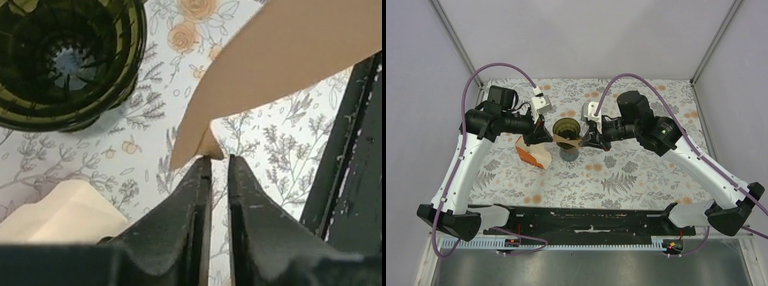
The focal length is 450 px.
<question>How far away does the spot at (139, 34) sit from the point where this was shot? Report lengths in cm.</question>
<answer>23.3 centimeters</answer>
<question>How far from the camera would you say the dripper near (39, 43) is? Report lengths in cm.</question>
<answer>29.3 centimeters</answer>
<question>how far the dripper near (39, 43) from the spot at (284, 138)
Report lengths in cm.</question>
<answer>25.9 centimeters</answer>
